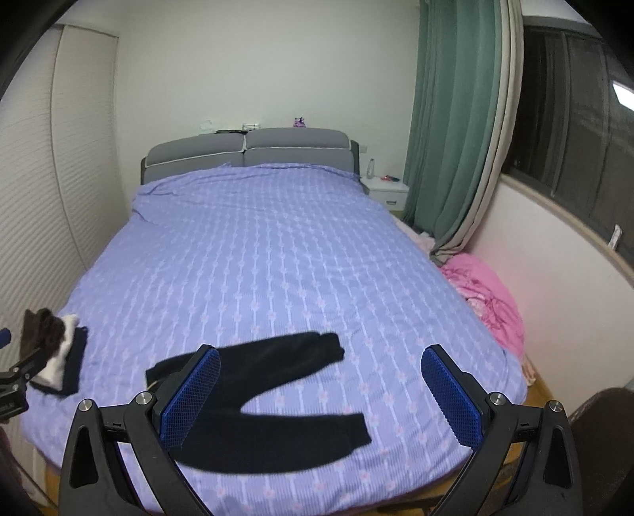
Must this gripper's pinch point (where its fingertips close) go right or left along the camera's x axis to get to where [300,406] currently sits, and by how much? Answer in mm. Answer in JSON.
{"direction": "left", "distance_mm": 45}

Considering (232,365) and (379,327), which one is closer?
(232,365)

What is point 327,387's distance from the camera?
545 millimetres

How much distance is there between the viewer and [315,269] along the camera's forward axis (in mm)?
901

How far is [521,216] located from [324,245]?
1.28 meters

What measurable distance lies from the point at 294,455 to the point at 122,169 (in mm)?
2794

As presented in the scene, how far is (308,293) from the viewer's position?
2.607 feet

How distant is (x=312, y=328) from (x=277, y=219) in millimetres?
704

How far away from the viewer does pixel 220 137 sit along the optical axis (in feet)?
5.60

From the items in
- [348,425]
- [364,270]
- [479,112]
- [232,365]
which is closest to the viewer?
[348,425]

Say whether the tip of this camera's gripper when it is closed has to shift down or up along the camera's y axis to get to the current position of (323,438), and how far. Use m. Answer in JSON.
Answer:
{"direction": "down", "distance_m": 0.320}

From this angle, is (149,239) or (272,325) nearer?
(272,325)

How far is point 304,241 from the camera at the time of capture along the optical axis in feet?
3.48

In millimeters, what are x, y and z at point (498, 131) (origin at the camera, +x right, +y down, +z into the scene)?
(1088, -857, 1004)

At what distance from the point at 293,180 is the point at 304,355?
1.36m

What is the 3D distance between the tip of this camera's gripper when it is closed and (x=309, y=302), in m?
0.64

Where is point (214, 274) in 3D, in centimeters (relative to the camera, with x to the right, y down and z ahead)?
(-38.4, 0.6, 83.1)

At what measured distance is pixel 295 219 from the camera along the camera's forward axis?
4.031ft

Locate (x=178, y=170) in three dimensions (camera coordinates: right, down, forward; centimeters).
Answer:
(-115.6, -82.9, 162.5)

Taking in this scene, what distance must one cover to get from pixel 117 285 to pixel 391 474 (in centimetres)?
110.9

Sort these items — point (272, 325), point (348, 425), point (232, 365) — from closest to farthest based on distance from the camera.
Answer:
point (348, 425), point (232, 365), point (272, 325)

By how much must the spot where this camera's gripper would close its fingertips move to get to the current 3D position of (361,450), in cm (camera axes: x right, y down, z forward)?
(8.8, 35.1, 29.5)

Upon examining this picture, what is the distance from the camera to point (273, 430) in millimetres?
444

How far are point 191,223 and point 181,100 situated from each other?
1.49m

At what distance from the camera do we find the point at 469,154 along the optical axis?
1.32 meters

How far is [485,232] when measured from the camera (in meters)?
1.46

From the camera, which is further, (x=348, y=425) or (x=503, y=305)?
(x=503, y=305)
